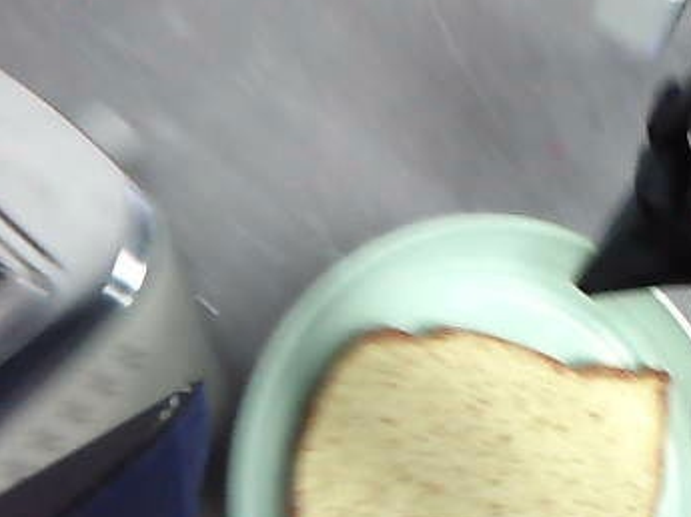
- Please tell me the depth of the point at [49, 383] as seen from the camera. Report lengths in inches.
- It's about 13 in away.
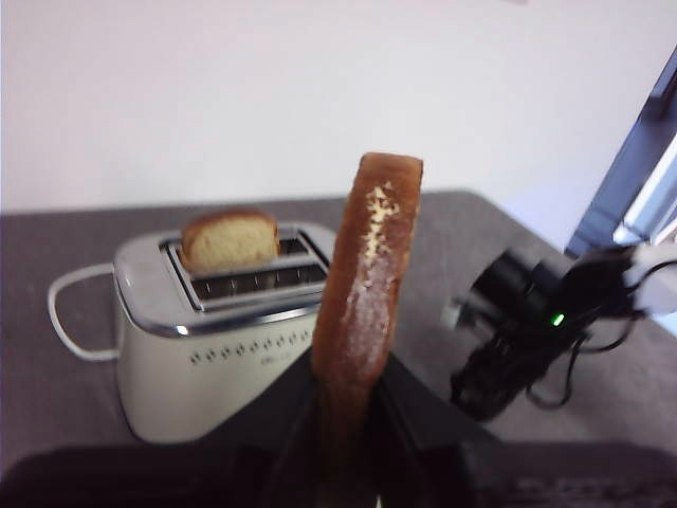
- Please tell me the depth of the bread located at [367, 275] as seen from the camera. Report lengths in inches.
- It's about 4 in away.
